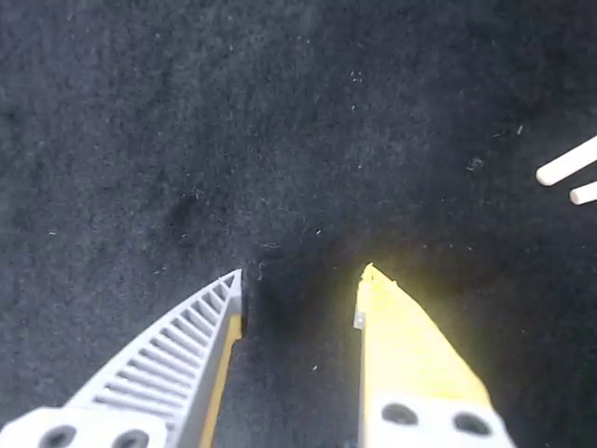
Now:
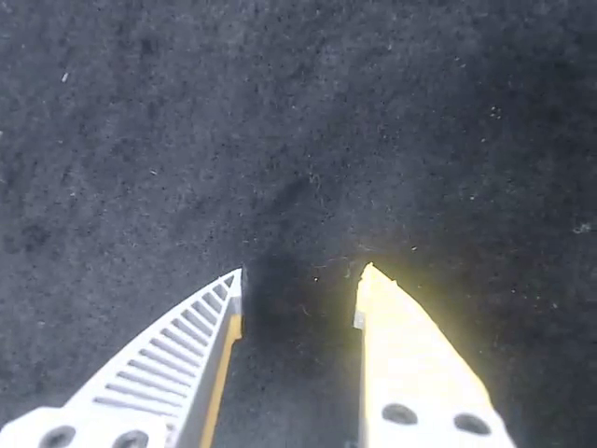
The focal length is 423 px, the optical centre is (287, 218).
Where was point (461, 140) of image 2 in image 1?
[333, 114]
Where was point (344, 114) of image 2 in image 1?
[214, 123]
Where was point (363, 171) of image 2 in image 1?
[249, 172]
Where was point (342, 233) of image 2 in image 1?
[248, 237]
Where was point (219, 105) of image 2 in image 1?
[95, 150]
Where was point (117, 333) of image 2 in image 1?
[66, 393]
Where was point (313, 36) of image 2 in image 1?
[163, 59]
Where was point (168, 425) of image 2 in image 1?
on the gripper
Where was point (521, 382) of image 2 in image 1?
[466, 332]
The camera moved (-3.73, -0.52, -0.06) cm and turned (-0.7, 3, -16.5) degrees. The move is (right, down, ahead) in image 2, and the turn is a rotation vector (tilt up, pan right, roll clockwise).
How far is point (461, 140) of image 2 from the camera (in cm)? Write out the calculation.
In image 1: (333, 114)
Lens distortion: small
With the camera's turn undone = (333, 114) rotated by (0.7, -3, 16.5) degrees = (339, 123)
Parallax in x = 339 − 461 = -122 px
Pixels from centre = 339 − 287 = 52 px
Depth = (focal length × move right − pixels from centre × move ahead) ÷ parallax = (423 × (-3.73) − 52 × (-0.06)) ÷ (-122) = (-1577.79 − (-3.12)) ÷ (-122) = -1574.67 ÷ (-122) = 12.9 cm
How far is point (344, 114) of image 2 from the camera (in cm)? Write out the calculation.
In image 1: (214, 123)
Lens distortion: small
With the camera's turn undone = (214, 123) rotated by (0.7, -3, 16.5) degrees = (222, 97)
Parallax in x = 222 − 344 = -122 px
Pixels from centre = 222 − 287 = -65 px
Depth = (focal length × move right − pixels from centre × move ahead) ÷ parallax = (423 × (-3.73) − (-65) × (-0.06)) ÷ (-122) = (-1577.79 − 3.9) ÷ (-122) = -1581.69 ÷ (-122) = 13.0 cm
